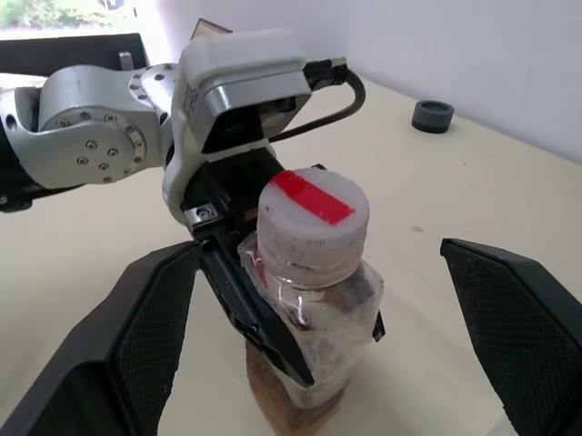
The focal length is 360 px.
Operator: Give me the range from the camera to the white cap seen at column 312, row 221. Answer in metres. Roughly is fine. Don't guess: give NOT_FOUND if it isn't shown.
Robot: It's 0.12 metres away.
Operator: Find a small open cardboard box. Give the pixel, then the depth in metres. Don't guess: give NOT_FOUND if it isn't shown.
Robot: NOT_FOUND
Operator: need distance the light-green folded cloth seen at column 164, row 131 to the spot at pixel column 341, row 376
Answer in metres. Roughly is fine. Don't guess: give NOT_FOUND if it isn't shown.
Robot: NOT_FOUND
